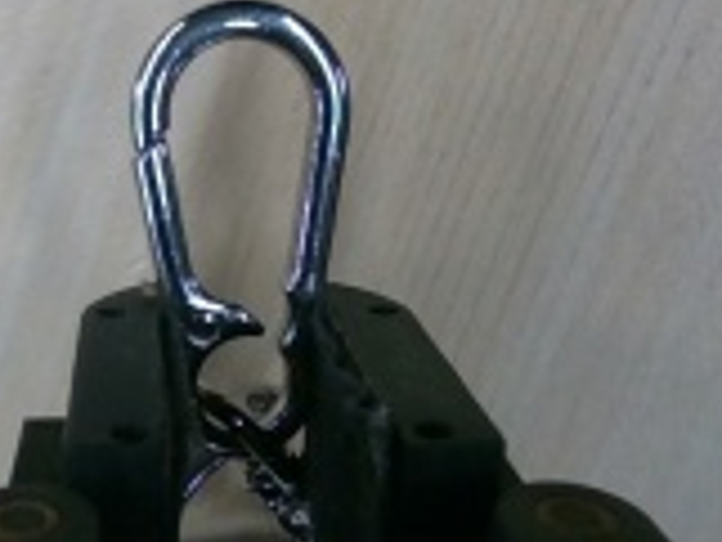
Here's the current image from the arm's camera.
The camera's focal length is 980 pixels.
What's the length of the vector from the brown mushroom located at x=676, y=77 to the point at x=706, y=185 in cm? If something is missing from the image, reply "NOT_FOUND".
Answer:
NOT_FOUND
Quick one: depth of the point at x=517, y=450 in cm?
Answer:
The camera is separated from the point at x=517, y=450 by 13.3 centimetres.
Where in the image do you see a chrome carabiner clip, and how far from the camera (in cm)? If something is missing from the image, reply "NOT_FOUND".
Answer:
x=244, y=141, 12.1 centimetres
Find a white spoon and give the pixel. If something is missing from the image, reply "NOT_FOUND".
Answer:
NOT_FOUND
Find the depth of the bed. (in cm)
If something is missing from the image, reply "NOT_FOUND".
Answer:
NOT_FOUND
